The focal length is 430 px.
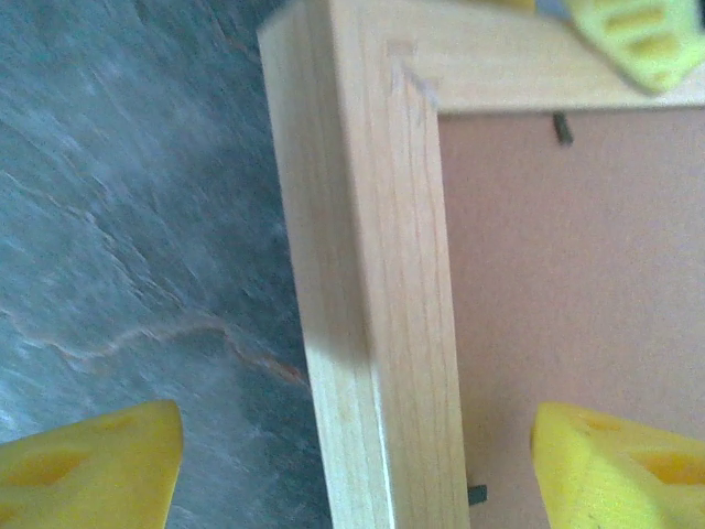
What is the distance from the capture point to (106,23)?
0.13 m

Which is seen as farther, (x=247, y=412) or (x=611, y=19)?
(x=247, y=412)

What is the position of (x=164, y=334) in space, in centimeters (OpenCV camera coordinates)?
(-6.7, 2.6, 14.9)

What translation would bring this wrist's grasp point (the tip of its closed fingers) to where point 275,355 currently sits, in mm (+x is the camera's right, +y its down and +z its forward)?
(-32, 1, 73)

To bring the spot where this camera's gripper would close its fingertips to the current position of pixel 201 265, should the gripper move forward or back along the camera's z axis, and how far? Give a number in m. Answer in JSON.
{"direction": "forward", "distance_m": 0.058}

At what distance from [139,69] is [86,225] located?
53 millimetres

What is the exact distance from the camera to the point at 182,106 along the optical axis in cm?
14.3

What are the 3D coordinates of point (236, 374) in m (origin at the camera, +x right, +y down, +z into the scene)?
(-0.045, 0.042, 0.161)

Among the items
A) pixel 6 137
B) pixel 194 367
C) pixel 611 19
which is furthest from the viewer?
pixel 194 367

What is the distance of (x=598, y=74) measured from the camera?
9.6cm

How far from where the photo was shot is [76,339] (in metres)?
0.14

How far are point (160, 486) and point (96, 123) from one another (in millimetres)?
109

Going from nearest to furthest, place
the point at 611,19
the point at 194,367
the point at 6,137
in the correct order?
the point at 611,19
the point at 6,137
the point at 194,367

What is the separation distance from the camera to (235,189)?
153 mm

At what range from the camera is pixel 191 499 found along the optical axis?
0.524ft

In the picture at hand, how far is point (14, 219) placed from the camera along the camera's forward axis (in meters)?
0.13

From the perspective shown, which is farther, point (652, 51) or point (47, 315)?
point (47, 315)

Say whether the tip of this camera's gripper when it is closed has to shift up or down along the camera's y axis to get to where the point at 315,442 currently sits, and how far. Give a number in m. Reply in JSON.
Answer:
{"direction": "down", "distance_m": 0.040}

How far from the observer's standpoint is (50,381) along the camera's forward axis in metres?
0.14

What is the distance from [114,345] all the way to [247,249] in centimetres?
5.4

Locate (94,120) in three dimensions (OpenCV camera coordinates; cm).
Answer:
(-8.2, -4.4, 13.4)

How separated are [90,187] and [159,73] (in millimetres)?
43

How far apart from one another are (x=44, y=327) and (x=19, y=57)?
8.1cm

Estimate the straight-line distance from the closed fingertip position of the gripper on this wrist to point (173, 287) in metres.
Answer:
0.09

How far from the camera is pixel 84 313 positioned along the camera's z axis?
0.455 feet

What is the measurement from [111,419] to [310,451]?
0.364ft
